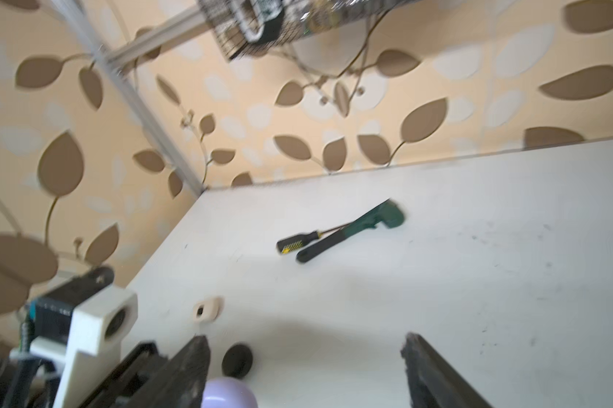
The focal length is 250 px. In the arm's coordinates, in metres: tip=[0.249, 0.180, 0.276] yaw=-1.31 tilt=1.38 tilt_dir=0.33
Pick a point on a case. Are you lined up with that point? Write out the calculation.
Case: at (229, 402)
Where the gripper would land if lowered vertically: below the image
Error right in the image ~ -0.088 m
Error up in the image ~ 0.015 m
Image right, in the arm's axes = (cos(yaw), sin(yaw)) = (cos(-1.31), sin(-1.31)) = (0.258, -0.966)
Image up, in the arm's axes = (-sin(yaw), cos(yaw)) = (0.966, 0.258)
Move = error right * image right + error up * image up = -0.088 * (0.258, -0.966) + 0.015 * (0.966, 0.258) = (-0.008, 0.089) m
New position = tip + move = (0.249, 0.180) + (-0.008, 0.089) = (0.241, 0.269) m
Distance to move = sqrt((-0.008)**2 + 0.089**2) = 0.089 m
Lined up (within 0.02 m)? 0.089 >= 0.02, so no
